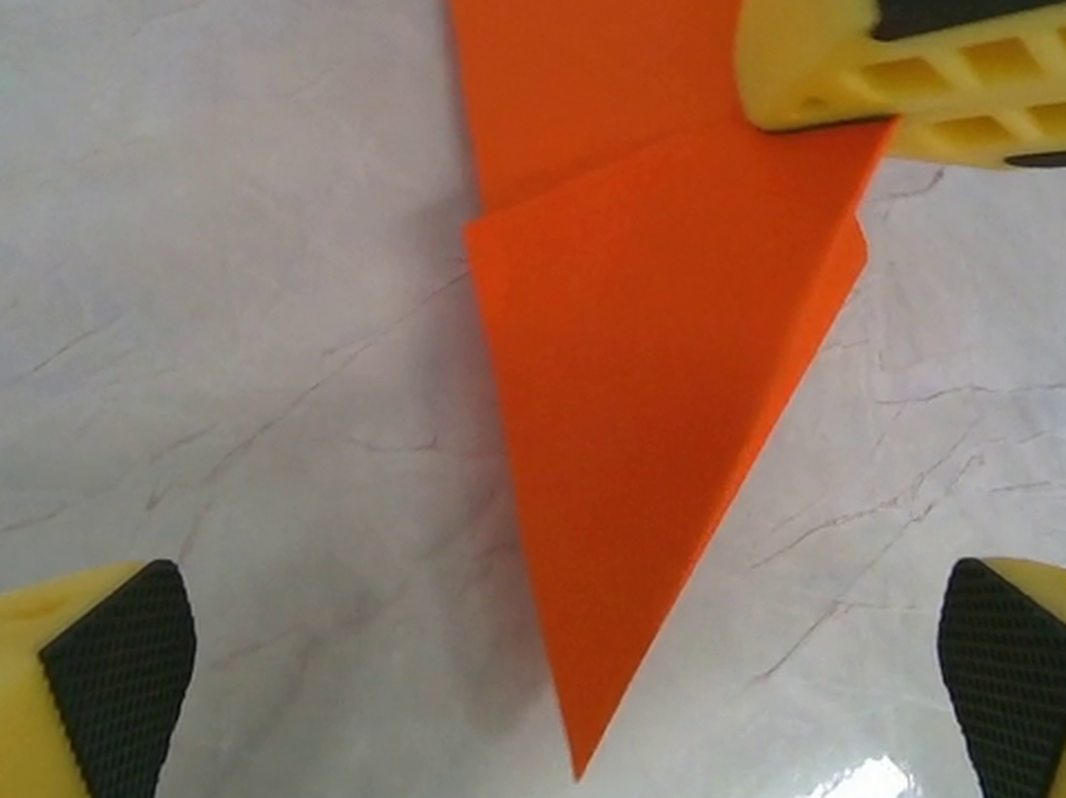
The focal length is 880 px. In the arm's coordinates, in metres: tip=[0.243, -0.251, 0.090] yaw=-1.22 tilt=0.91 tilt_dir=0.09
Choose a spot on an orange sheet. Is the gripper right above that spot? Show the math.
Orange sheet: at (670, 252)
Where the gripper would land: (436, 631)
Offset right in the picture: about 0.024 m
Offset up in the picture: about 0.053 m
Picture right, in the arm's axes = (cos(yaw), sin(yaw)) = (cos(-1.22), sin(-1.22)) = (0.344, -0.939)
Picture up, in the arm's axes = (-sin(yaw), cos(yaw)) = (0.939, 0.344)
Move = offset right * picture right + offset up * picture up = 0.024 * (0.344, -0.939) + 0.053 * (0.939, 0.344) = (0.058, -0.004) m
Target = tip + move = (0.243, -0.251) + (0.058, -0.004) = (0.301, -0.255) m
Length of the move = sqrt(0.058^2 + (-0.004)^2) = 0.058 m
Lined up (within 0.02 m)? 0.058 >= 0.02, so no
